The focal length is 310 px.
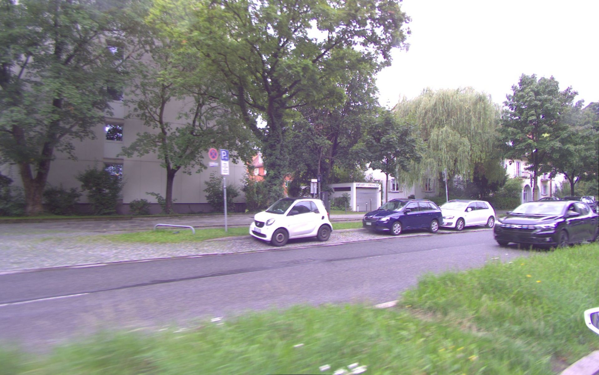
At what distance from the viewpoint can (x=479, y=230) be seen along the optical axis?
14.1 metres

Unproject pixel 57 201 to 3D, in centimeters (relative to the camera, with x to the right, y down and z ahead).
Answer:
(-1347, 63, 1695)

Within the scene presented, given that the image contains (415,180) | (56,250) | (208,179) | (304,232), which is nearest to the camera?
(56,250)

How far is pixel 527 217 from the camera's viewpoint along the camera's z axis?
31.6 ft

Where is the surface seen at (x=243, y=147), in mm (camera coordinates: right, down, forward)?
(-3347, -2300, 17582)

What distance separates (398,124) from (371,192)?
1462 centimetres

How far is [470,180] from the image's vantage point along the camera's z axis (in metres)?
32.9

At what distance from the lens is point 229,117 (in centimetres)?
1743

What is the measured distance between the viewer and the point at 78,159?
19.6 m

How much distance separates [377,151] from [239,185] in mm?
11358

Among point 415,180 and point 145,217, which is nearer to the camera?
point 145,217

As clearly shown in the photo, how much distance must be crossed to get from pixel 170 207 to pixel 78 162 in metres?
6.56

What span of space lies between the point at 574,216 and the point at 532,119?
23.0 metres

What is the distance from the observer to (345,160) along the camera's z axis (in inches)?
1095

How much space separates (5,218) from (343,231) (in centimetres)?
1536

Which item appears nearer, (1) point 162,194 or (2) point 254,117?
(2) point 254,117

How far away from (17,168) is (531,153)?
127 feet

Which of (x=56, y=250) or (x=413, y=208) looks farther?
(x=413, y=208)

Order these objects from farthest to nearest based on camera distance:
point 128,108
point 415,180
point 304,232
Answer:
point 415,180 → point 128,108 → point 304,232

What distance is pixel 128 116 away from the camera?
64.6 feet

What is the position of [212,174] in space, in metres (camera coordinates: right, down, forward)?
(-6.20, -1.00, 21.43)

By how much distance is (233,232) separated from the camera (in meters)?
11.5

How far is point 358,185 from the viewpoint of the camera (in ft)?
97.7
